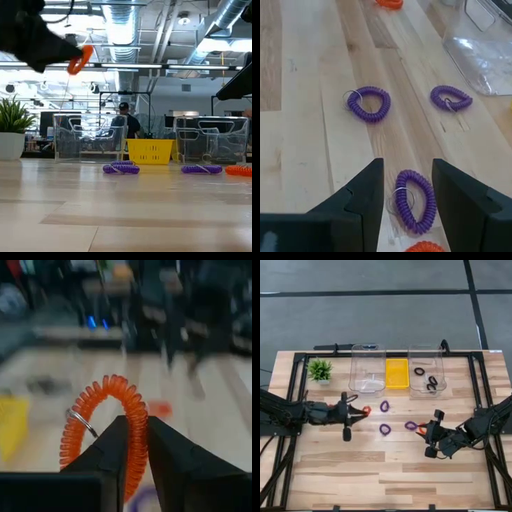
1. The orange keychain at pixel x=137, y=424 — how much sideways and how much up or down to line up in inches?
0.1 to the left and 0.2 up
